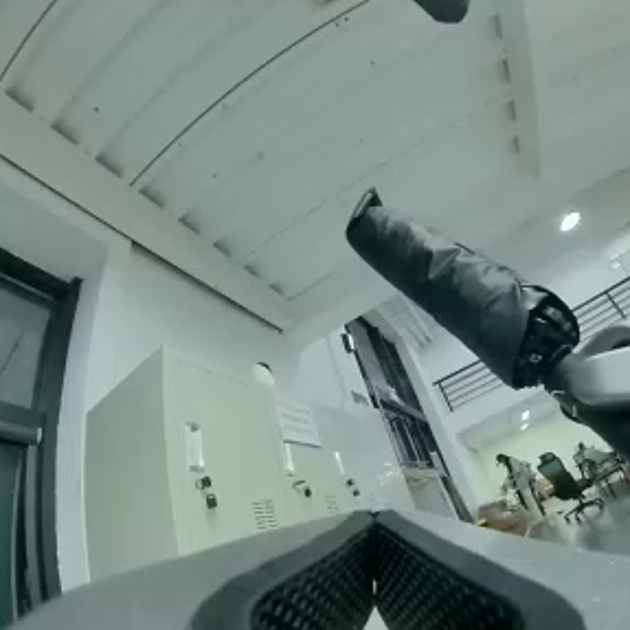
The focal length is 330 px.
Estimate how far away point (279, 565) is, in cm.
6.7
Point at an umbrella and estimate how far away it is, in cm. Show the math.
Position in the image: (464, 284)
Opposite edges: (431, 315), (483, 255)
Apparent span = √((483 − 431)² + (315 − 255)²) = 79 px
Physical span ≈ 5.6 cm
Distance from the camera = focal length × physical span ÷ apparent span = 330 × 5.6 ÷ 79 = 23.4 cm
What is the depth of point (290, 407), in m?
1.01
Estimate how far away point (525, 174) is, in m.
1.82
